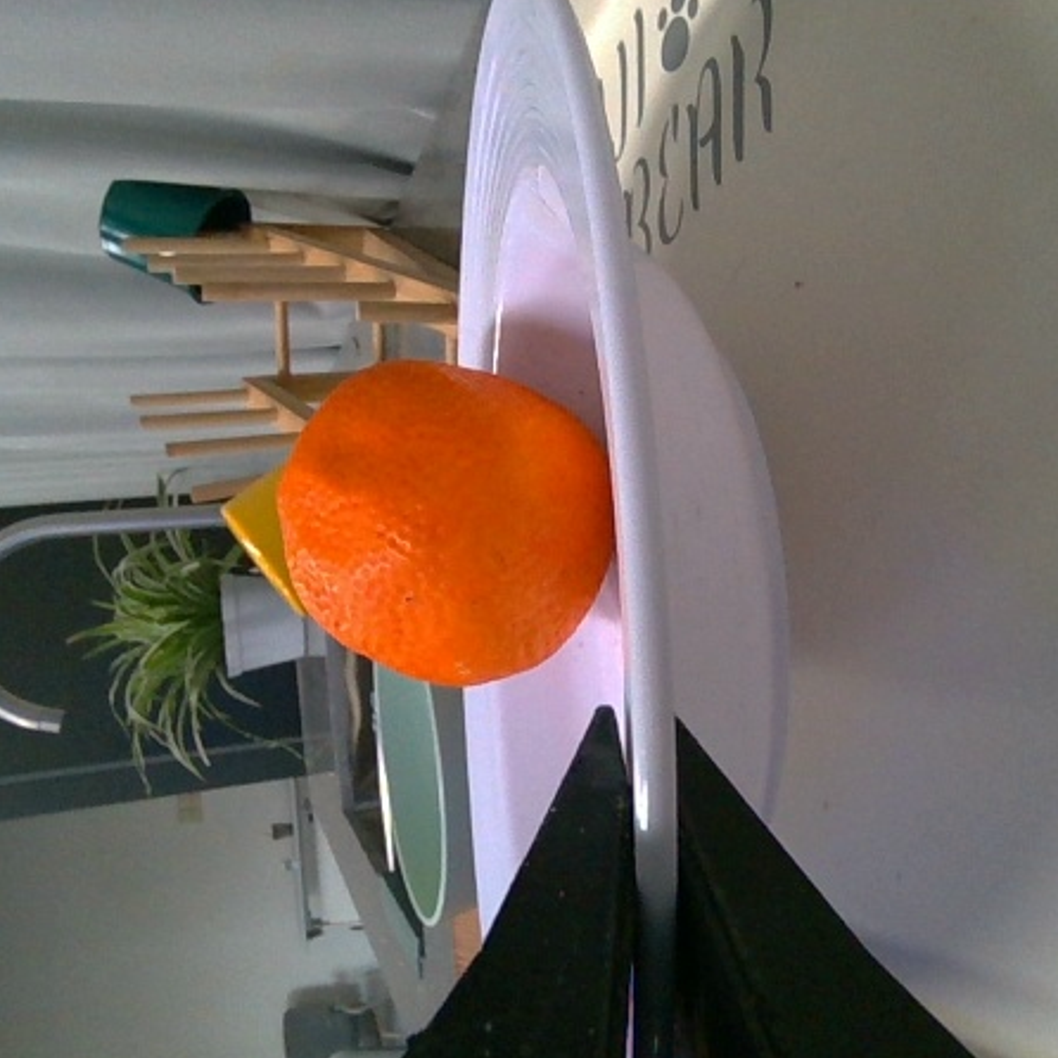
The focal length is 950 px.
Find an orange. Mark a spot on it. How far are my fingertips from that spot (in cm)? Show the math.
Where the fingertips would meet: at (604, 733), depth ≈ 10.0 cm
Orange: at (447, 496), depth ≈ 15.5 cm
Forward = object depth - fingertip depth = 15.5 - 10.0 = 5.5 cm
Right of the fingertips ≈ -2.2 cm
Down from the fingertips ≈ -2.7 cm
Total distance = √(forward² + right² + down²) = √(5.5² + (-2.2)² + (-2.7)²) = 6.5 cm
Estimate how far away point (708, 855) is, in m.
0.076
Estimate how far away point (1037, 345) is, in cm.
11.7
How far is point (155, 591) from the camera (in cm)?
150.6
